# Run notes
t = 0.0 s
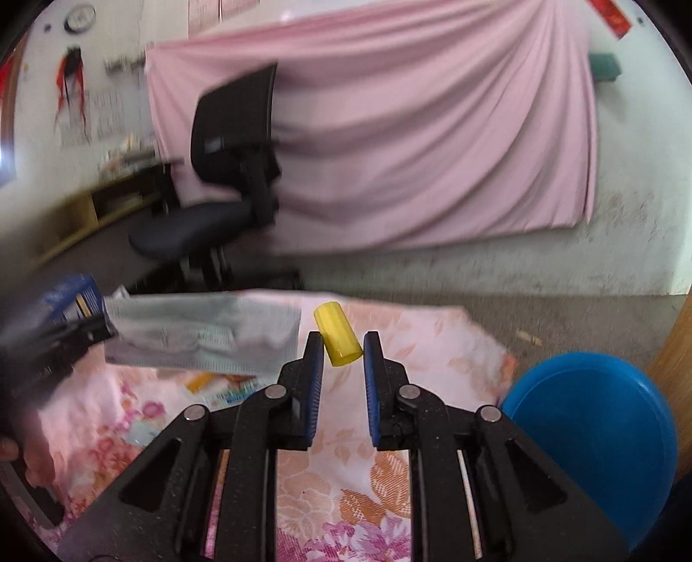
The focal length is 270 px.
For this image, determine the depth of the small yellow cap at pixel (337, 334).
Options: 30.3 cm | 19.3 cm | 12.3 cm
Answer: 12.3 cm
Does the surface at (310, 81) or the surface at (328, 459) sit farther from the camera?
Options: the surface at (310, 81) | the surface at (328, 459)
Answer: the surface at (310, 81)
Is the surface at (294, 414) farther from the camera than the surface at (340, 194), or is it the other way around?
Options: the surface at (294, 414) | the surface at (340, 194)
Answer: the surface at (340, 194)
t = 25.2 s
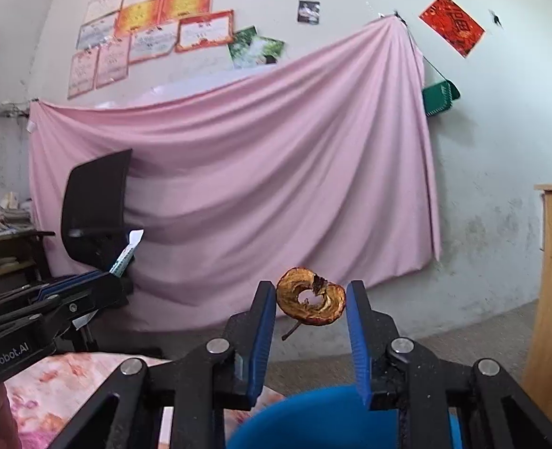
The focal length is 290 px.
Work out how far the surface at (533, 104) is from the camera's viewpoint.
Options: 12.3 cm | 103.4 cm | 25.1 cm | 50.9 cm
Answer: 103.4 cm
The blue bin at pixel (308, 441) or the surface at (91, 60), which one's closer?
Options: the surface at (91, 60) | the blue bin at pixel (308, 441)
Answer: the blue bin at pixel (308, 441)
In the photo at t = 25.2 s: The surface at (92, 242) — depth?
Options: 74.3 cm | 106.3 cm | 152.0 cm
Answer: 74.3 cm
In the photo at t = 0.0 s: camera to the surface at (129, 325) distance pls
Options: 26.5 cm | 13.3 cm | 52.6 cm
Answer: 13.3 cm
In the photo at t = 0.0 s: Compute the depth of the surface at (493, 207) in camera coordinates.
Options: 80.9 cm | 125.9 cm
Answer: 80.9 cm
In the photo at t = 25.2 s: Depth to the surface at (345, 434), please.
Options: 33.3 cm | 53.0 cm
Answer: 33.3 cm
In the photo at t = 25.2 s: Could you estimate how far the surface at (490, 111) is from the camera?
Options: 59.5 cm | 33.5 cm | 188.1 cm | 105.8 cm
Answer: 105.8 cm
